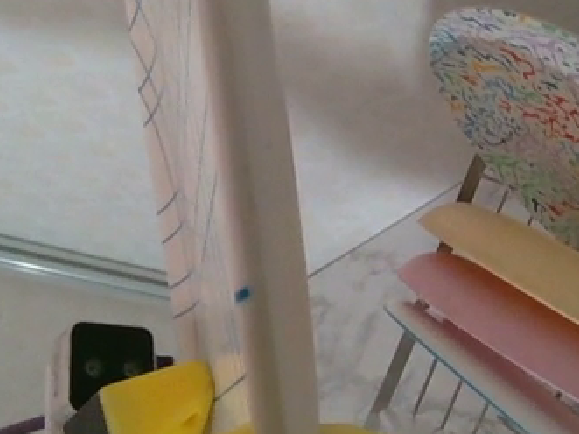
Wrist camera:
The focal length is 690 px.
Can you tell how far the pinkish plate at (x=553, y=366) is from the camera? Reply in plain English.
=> 31.2 cm.
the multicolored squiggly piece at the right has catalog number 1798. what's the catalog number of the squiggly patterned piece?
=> its catalog number is 1798.
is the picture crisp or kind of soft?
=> it's fairly soft and a bit blurry.
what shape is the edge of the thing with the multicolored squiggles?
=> it has a rounded, curved edge.
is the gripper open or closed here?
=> it's hard to tell, since only bits of it show along the bottom edge.
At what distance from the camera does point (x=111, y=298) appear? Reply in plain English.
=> About 95.9 cm.
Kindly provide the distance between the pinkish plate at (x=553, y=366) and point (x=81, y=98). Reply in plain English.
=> About 43.5 cm, straight-line.
